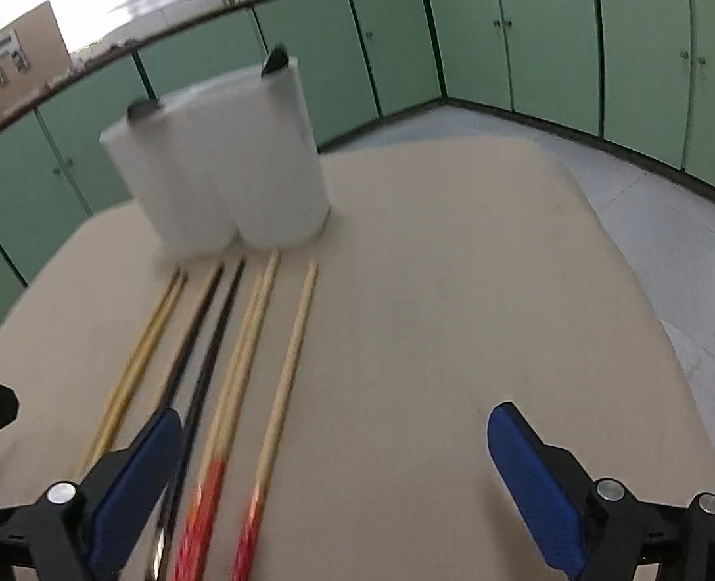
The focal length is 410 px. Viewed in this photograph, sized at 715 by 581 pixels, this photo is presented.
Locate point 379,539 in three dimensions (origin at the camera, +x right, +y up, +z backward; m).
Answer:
(0.009, -0.092, -0.129)

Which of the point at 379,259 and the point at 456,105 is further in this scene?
the point at 456,105

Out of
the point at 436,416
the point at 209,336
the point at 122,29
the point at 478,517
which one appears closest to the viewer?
the point at 478,517

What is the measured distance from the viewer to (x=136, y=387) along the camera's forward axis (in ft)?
0.702

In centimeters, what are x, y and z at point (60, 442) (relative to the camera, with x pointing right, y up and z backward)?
(-18.5, -9.6, -18.9)

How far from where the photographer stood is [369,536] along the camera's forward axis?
0.131m

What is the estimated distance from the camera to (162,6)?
1.470 m

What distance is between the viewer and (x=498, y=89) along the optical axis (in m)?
1.629

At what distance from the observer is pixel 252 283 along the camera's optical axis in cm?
26.6

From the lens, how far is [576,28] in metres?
1.085

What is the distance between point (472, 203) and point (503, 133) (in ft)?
5.057

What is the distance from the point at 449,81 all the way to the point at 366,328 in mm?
2053

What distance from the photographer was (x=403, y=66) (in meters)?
1.765

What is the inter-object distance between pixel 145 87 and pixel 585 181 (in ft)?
5.340

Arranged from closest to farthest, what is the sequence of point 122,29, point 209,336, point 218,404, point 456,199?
point 218,404 < point 209,336 < point 456,199 < point 122,29

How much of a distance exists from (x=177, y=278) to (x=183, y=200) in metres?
0.063

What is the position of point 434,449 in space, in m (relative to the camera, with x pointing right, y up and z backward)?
(0.032, -0.064, -0.154)

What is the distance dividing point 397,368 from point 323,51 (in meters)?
1.709

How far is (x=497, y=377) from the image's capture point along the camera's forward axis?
0.172 meters

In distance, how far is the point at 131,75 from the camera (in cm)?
118.4

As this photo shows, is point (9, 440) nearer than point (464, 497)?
No

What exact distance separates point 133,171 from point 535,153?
33.2 centimetres
